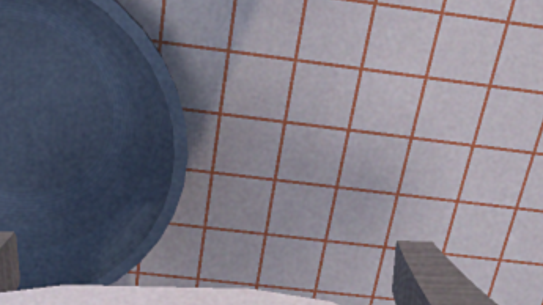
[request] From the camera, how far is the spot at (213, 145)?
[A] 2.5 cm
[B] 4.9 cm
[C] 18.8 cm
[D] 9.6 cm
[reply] [C] 18.8 cm
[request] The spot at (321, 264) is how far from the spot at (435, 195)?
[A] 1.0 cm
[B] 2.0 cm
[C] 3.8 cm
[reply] [C] 3.8 cm
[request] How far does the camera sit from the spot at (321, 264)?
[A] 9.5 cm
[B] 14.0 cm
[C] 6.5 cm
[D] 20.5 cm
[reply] [D] 20.5 cm
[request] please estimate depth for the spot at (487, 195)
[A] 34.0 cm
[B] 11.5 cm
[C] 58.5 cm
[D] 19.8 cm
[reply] [D] 19.8 cm
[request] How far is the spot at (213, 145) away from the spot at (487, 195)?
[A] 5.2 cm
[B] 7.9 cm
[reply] [B] 7.9 cm
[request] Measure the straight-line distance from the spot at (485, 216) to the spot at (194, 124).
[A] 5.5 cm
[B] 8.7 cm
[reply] [B] 8.7 cm
